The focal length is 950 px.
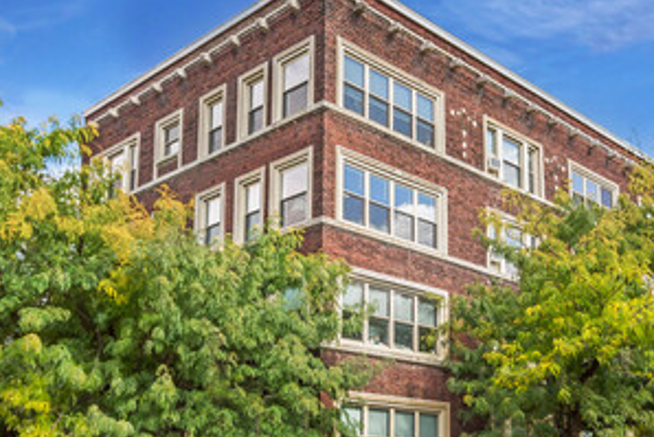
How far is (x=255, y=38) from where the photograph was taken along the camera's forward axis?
27.3m

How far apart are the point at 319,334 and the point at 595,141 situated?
58.2ft

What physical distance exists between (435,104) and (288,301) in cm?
915

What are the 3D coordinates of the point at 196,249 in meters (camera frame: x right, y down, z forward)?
(-2.36, 0.57, 17.80)

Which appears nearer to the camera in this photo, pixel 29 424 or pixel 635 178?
pixel 29 424

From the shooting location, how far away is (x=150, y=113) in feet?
103

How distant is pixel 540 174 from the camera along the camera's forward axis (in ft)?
100

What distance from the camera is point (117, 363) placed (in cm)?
1767

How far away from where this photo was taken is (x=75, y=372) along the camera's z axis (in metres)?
16.5

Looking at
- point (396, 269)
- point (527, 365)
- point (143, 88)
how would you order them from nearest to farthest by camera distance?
1. point (527, 365)
2. point (396, 269)
3. point (143, 88)

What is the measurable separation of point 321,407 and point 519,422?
522 cm

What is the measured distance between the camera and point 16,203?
60.7ft

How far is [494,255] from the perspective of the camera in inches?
1065

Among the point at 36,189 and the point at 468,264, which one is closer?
the point at 36,189

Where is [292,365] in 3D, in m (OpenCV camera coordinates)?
(-0.61, 2.75, 17.90)

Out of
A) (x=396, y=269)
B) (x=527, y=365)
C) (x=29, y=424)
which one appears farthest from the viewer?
(x=396, y=269)

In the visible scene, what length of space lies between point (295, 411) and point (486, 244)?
320 inches

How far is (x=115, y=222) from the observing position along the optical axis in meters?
19.1

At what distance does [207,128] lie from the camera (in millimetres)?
28758

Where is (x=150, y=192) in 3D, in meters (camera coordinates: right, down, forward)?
(-5.42, -0.81, 30.41)

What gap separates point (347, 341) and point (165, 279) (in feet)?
22.3

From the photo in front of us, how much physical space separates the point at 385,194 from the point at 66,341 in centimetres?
970

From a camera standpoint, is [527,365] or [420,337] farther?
[420,337]
